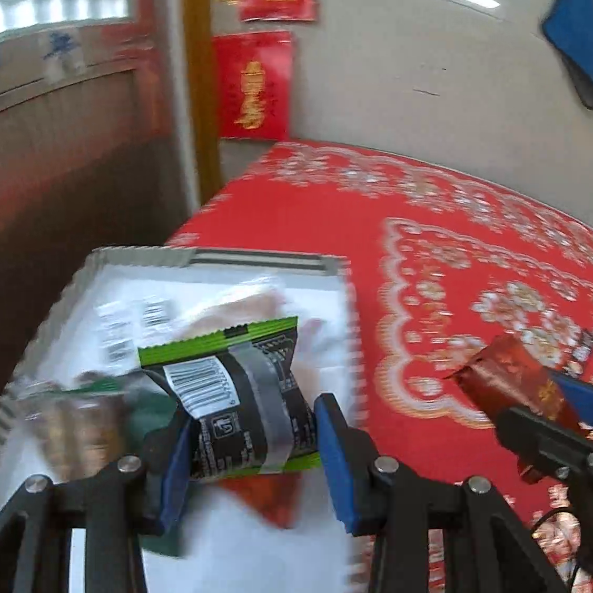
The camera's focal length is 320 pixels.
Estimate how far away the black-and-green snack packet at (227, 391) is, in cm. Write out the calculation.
Physical span ≈ 5.2 cm
Edge pixels: (216, 331), (242, 473)
Span in pixels = √((242 - 216)² + (473 - 331)²) = 144 px
Depth = focal length · physical span / span in pixels = 320 · 5.2 / 144 = 11.6 cm
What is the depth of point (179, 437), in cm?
8.9
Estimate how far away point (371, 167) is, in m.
0.512
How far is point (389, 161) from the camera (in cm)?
54.3
